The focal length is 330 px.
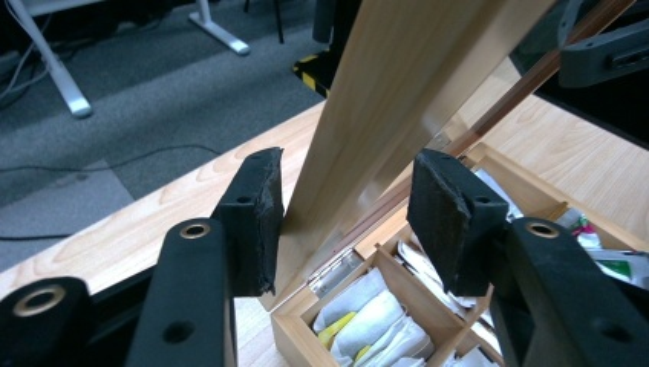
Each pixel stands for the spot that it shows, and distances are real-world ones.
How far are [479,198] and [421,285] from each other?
140 millimetres

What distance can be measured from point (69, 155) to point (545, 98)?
1451mm

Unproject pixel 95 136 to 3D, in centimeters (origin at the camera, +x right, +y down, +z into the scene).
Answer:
(-88.1, -17.9, 127.4)

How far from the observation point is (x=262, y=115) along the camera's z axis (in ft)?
4.650

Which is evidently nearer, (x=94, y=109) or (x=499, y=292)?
(x=499, y=292)

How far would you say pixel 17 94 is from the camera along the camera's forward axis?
140.0cm

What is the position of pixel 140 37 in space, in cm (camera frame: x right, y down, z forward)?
(-97.8, -78.0, 175.9)

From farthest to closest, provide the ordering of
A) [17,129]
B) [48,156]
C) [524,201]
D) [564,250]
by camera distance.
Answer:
[17,129]
[48,156]
[524,201]
[564,250]

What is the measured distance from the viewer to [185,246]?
65mm

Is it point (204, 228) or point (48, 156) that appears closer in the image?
point (204, 228)

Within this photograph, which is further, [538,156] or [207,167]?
[538,156]

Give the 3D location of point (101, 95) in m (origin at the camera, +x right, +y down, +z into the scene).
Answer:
(-0.965, -0.382, 1.434)

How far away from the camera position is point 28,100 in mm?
1381

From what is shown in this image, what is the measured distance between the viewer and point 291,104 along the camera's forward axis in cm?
147.4

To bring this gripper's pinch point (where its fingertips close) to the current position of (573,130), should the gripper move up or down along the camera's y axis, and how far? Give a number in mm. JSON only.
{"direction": "up", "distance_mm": 75}

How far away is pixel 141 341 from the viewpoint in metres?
0.045

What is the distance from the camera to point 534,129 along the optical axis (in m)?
0.424

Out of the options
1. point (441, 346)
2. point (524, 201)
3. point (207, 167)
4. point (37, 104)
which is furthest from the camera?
point (37, 104)

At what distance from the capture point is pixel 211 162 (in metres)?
0.355

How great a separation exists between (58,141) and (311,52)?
1.193m

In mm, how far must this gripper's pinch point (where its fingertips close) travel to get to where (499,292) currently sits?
52

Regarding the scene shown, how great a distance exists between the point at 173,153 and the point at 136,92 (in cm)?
44.4

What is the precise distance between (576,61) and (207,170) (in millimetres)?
312

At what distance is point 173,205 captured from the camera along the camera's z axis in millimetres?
316

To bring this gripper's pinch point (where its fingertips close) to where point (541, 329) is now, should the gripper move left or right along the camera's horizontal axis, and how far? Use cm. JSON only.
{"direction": "right", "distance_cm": 2.5}

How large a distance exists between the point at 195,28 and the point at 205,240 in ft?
6.929

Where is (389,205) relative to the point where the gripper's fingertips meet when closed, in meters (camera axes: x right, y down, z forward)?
(0.036, 0.009, 0.119)
